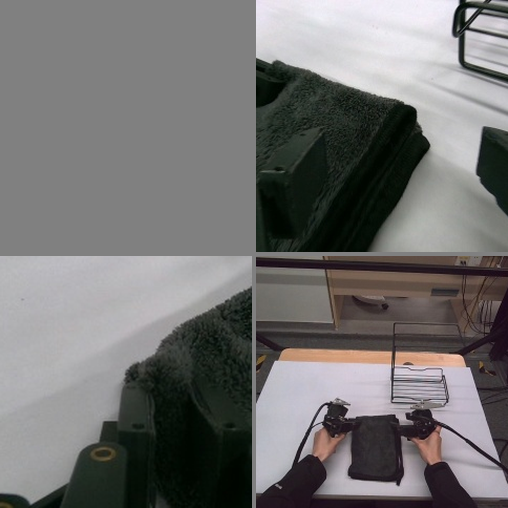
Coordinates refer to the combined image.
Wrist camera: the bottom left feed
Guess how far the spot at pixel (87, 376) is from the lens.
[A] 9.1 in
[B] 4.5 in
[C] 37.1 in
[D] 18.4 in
[B]
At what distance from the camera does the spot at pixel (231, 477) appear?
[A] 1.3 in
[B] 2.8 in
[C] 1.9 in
[B]
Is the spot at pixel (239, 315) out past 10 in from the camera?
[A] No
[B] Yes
[A]
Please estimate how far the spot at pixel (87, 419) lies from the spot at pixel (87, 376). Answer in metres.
0.017 m.
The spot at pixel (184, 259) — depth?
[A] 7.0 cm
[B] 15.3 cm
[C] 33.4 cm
[B]
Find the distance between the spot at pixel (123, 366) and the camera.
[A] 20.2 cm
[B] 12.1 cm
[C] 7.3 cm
[B]
